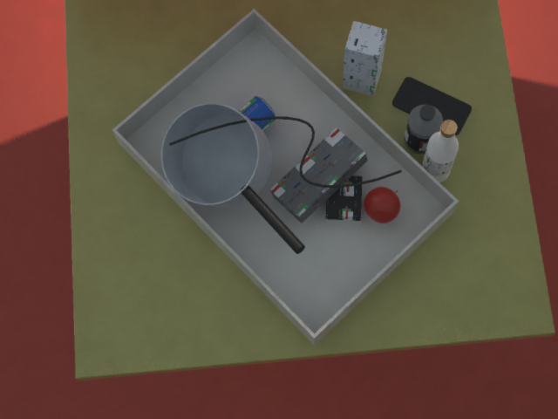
Camera distance of the bottle near (422, 127)?
2.09 meters

Camera distance of the box near (319, 169)?
2.13 meters

Quick one: the phone near (428, 94) nearer the lens than the point at (37, 66)? Yes or no?
yes

Which of these is closer to the viewer: the point at (555, 199) or the point at (197, 101)?
the point at (197, 101)

distance camera the point at (146, 24)
2.31 meters

please estimate depth for the point at (527, 24)
3.05 meters

